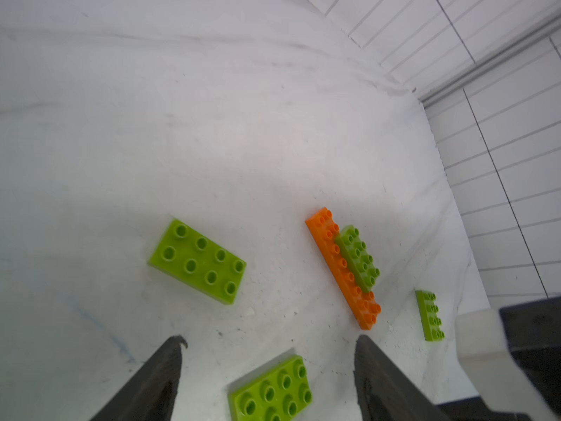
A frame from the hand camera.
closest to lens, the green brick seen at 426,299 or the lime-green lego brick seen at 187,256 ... the lime-green lego brick
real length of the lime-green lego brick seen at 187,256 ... 0.062 m
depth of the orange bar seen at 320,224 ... 0.244 m
